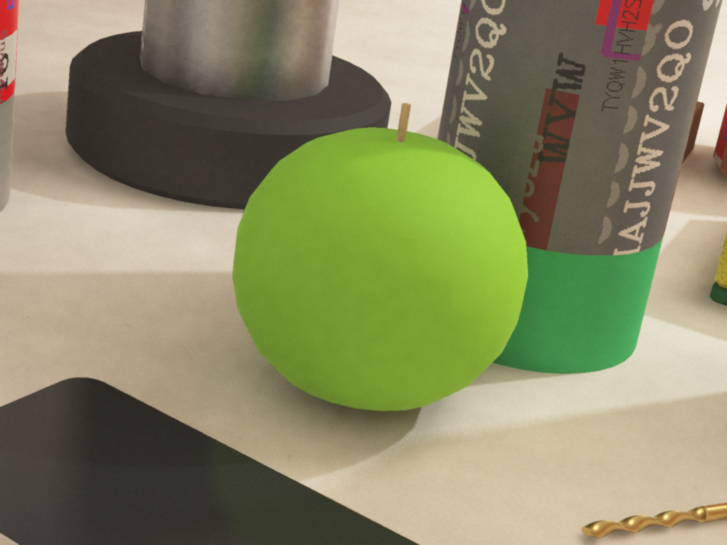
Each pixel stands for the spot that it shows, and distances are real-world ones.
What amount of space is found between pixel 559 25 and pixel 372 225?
0.086 metres

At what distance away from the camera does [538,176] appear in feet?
1.332

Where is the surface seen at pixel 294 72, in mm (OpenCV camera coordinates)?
(-26, -75, 528)

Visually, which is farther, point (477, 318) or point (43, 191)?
point (43, 191)

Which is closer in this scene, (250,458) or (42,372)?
(250,458)

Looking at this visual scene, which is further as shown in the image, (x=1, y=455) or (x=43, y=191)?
(x=43, y=191)

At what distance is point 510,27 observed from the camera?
39.7 cm

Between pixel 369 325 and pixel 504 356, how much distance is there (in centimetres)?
8.9

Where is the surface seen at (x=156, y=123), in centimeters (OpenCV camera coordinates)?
(-7.4, -5.4, 50.4)

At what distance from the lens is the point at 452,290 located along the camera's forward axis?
0.354m

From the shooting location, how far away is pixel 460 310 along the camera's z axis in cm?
35.6

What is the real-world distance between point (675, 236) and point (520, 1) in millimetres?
194

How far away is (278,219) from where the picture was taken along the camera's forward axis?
0.362 meters

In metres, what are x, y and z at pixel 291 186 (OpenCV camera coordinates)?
(-0.019, -0.022, 0.365)

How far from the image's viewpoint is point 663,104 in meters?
0.402

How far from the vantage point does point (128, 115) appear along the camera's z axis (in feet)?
1.667

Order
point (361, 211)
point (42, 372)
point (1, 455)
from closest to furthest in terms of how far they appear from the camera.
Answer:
point (1, 455) → point (361, 211) → point (42, 372)

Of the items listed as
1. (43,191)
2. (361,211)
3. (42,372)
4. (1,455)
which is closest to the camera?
(1,455)

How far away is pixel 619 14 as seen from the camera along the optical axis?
0.385m

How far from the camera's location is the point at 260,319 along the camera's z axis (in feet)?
1.208

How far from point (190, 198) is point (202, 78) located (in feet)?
0.151

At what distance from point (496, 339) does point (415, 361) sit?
0.084 ft
